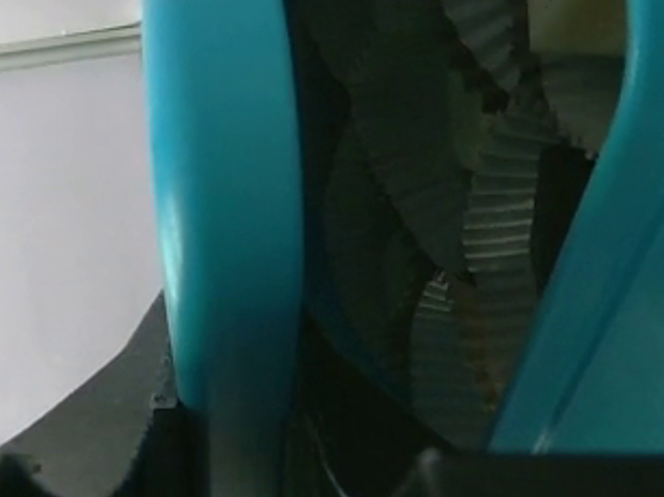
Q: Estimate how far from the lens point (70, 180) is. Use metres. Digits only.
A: 1.057
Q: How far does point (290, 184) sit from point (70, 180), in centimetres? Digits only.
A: 104.1
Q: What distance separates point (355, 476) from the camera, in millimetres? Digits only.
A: 68
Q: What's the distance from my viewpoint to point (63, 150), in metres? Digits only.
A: 1.052
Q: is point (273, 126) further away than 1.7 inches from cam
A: yes
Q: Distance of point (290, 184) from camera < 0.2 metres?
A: yes
